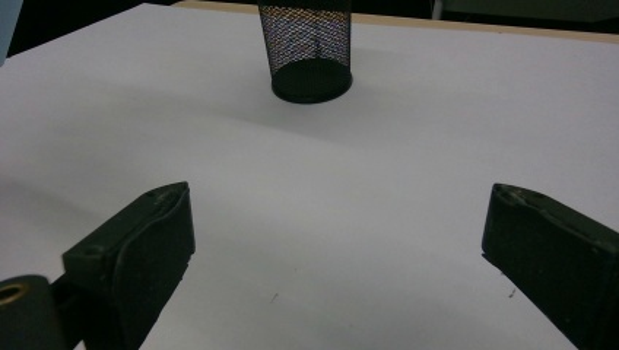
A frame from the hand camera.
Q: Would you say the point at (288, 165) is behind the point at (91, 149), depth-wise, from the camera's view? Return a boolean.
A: False
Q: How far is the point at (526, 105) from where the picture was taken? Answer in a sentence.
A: It's roughly 27.0 cm from the lens.
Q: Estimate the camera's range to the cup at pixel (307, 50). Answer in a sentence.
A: The depth is 26.6 cm.
